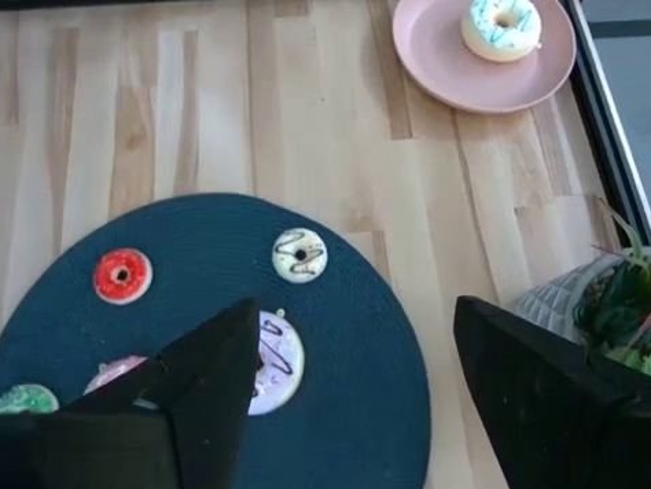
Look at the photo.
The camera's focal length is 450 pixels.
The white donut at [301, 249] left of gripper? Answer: yes
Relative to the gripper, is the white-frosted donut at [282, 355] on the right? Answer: no
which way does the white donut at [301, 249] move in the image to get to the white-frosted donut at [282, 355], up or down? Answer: down
